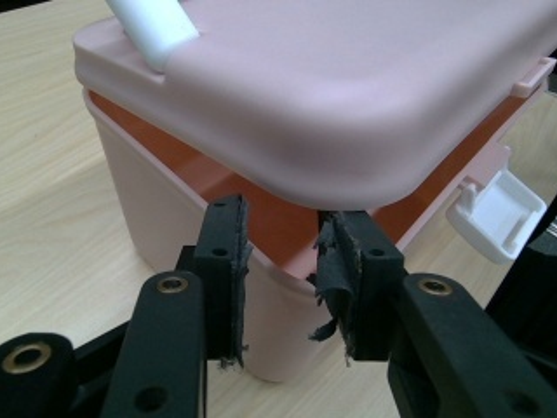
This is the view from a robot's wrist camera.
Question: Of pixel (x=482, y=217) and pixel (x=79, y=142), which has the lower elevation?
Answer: pixel (x=79, y=142)

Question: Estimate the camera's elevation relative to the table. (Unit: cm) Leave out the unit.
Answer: 23.1

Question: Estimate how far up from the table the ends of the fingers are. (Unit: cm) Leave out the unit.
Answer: 13.9

